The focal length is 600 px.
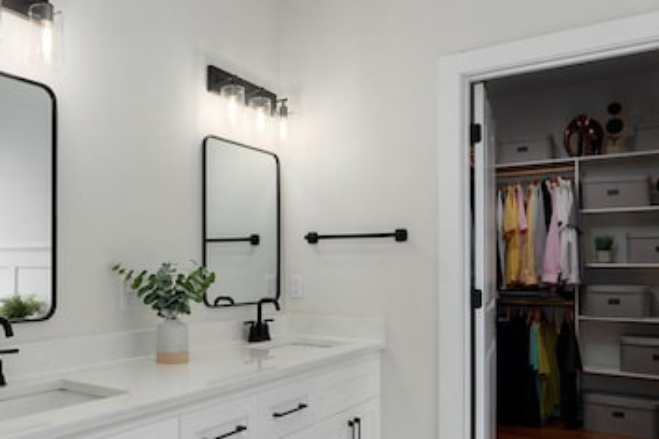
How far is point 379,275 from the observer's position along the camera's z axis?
2.93m

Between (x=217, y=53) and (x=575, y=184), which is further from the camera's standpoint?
(x=575, y=184)

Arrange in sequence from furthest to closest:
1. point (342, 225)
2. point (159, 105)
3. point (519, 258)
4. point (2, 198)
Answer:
point (519, 258)
point (342, 225)
point (159, 105)
point (2, 198)

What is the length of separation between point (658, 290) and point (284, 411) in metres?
3.84

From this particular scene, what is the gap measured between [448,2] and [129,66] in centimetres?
147

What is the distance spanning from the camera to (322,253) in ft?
10.1

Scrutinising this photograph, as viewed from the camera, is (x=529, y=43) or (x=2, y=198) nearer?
(x=2, y=198)

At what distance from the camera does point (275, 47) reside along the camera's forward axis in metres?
3.26

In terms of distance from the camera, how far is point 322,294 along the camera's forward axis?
10.1ft

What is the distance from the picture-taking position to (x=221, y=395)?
1793 mm

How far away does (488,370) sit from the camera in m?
2.99

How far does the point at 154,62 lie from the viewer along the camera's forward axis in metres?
2.42

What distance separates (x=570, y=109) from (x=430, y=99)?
2884 millimetres

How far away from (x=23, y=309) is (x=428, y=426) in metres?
1.86

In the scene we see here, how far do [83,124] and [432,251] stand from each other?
5.25 ft

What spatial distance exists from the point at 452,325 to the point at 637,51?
129 cm

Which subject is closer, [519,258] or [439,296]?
[439,296]

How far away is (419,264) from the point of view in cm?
284

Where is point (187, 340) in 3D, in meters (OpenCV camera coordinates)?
(-0.54, 0.46, 2.21)

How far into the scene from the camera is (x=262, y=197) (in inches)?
119

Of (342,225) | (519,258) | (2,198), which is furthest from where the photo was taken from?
(519,258)

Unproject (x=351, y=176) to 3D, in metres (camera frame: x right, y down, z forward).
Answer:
(0.10, -0.20, 3.04)

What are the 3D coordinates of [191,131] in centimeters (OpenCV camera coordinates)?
(-61, -38, 261)
